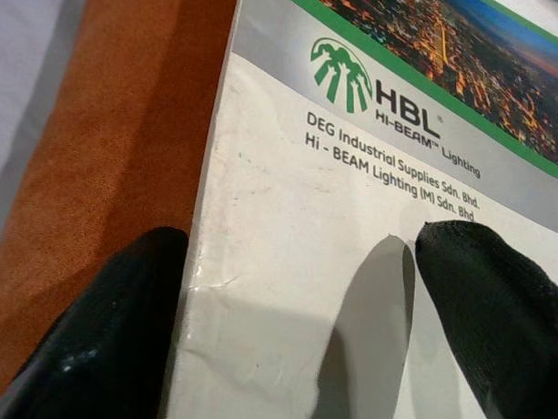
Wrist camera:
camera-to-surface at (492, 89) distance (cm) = 16.1
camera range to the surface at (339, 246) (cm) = 9.9
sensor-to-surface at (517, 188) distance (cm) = 14.8
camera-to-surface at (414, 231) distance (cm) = 11.3
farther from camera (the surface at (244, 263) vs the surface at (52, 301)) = surface at (52, 301)
